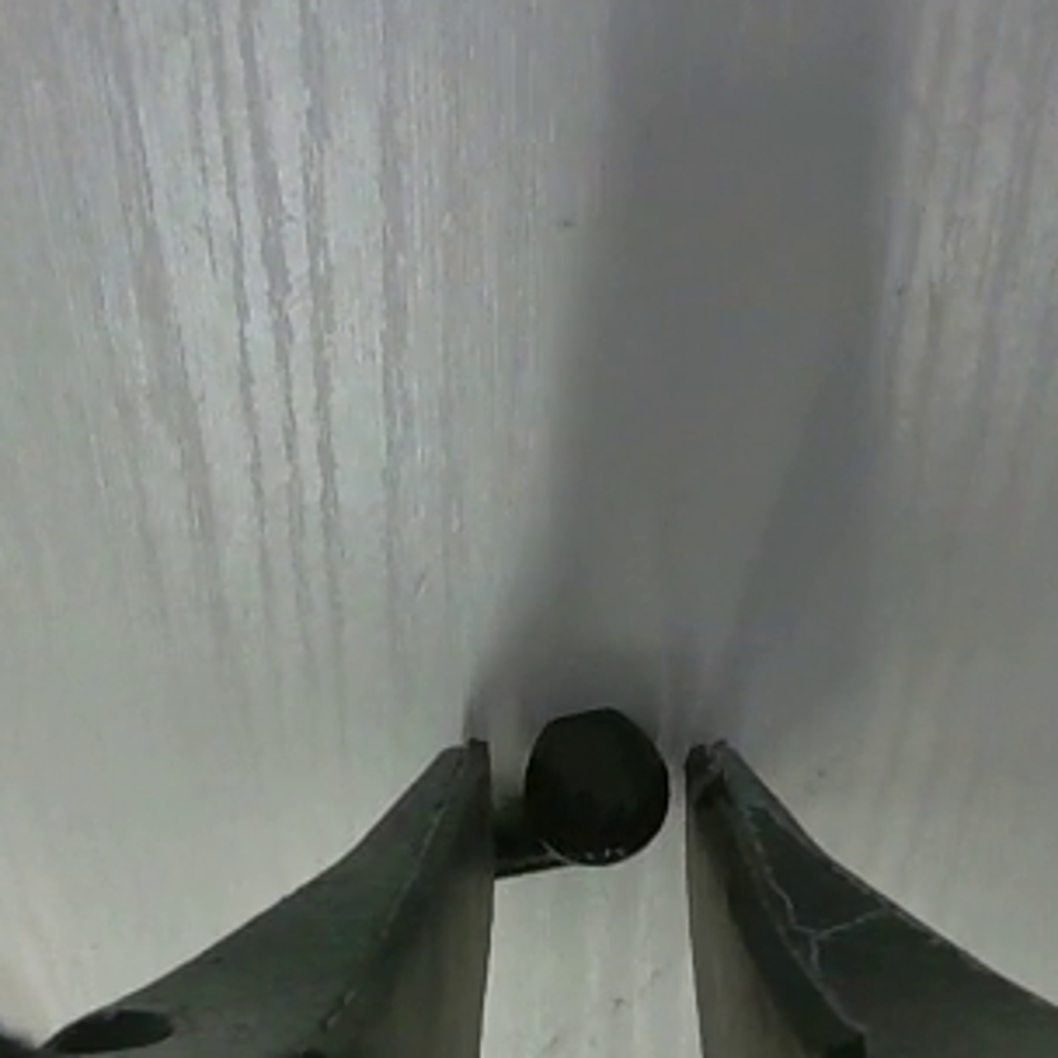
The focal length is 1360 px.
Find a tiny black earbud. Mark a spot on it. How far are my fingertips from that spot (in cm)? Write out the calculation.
Where the fingertips would meet: at (588, 774), depth: about 14.9 cm
Tiny black earbud: at (596, 781), depth: about 14.5 cm
Ahead = object depth - fingertip depth = 14.5 - 14.9 = -0.4 cm
Right of the fingertips: about 0.1 cm
Down from the fingertips: about 0.0 cm
Straight-line distance = sqrt(ahead^2 + right^2 + down^2) = sqrt((-0.4)^2 + 0.1^2 + 0.0^2) = 0.4 cm
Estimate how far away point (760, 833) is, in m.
0.113
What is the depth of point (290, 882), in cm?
16.3
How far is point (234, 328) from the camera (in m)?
0.129
